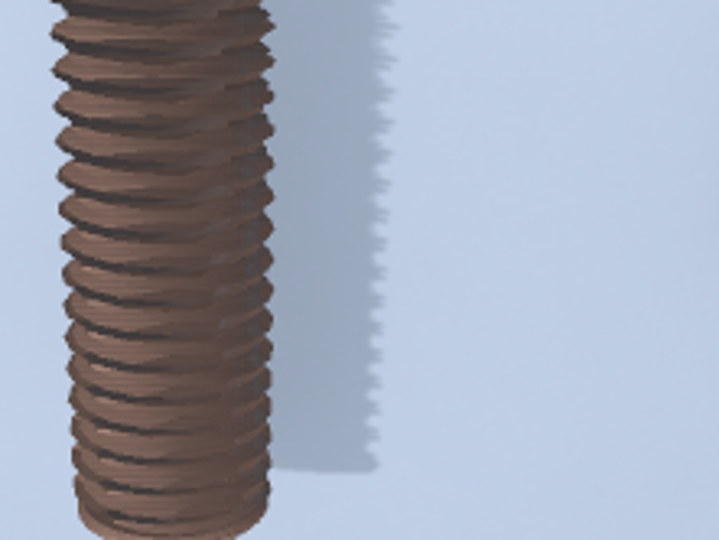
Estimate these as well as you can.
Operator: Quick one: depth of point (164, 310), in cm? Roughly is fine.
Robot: I'd estimate 10 centimetres.
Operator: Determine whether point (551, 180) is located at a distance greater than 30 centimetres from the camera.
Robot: nope
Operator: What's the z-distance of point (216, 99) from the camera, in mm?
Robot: Somewhere near 99 millimetres.
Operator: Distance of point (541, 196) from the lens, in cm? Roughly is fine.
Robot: Maybe 12 centimetres.
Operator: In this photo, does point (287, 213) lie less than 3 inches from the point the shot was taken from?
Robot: nope
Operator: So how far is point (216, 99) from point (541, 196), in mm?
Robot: Estimated: 32 millimetres.
